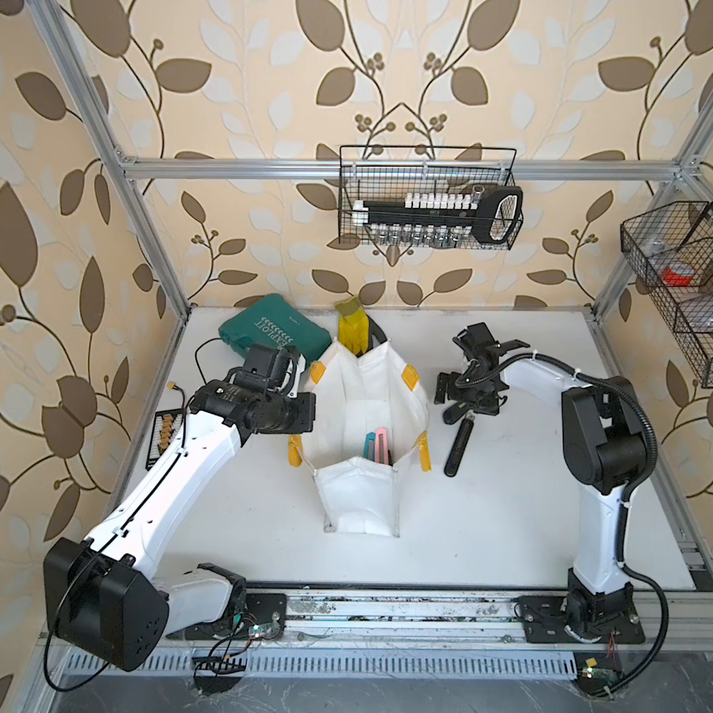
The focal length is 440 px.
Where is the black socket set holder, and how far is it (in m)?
(444, 218), 0.860 m
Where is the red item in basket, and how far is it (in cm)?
(669, 277), 82.1 cm
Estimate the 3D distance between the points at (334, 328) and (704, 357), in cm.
79.7
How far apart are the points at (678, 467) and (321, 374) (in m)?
0.809
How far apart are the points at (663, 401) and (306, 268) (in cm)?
92.4
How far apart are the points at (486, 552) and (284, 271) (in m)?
0.816
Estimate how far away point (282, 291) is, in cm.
121.8
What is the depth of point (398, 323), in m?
1.206
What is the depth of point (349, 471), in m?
0.721
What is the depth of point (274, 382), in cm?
62.9
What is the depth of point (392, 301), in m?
1.248
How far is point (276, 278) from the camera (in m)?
1.182
